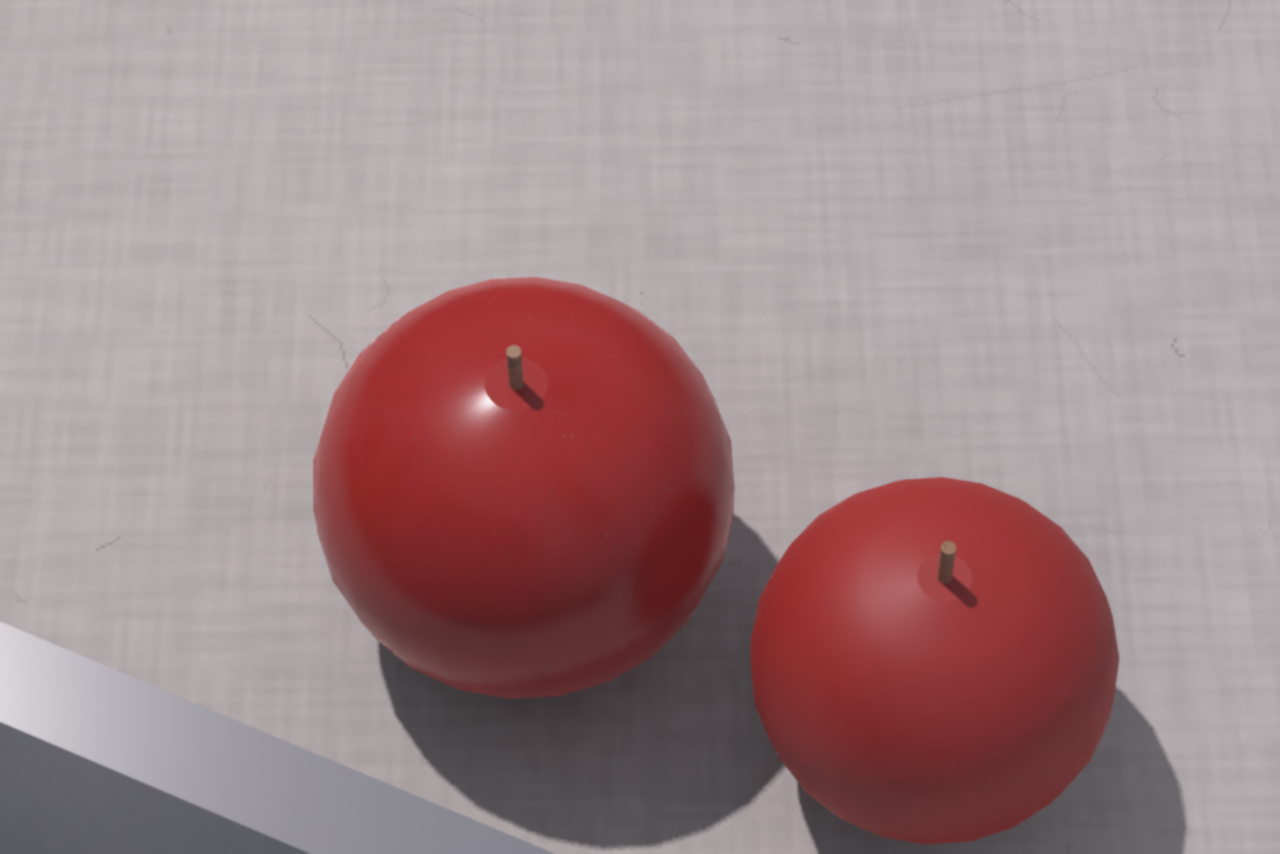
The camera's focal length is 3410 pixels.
Prompt: Would you say the spot at pixel (241, 108) sits under 50 centimetres away from the camera? (yes/no)
Response: No.

Prompt: Depth ordering question: the spot at pixel (253, 848) in front of the spot at pixel (208, 699) relative to the camera? (yes/no)
Response: Yes.

Prompt: What depth would a depth sensor at the camera report for the spot at pixel (410, 291)? [cm] Use a full sentence.
Response: In camera coordinates, the spot at pixel (410, 291) has a depth of 67.6 centimetres.

Prompt: How far back from the lens is the spot at pixel (332, 569)? [cm] Use a full sentence.
Response: From the lens, the spot at pixel (332, 569) is about 60.2 centimetres away.

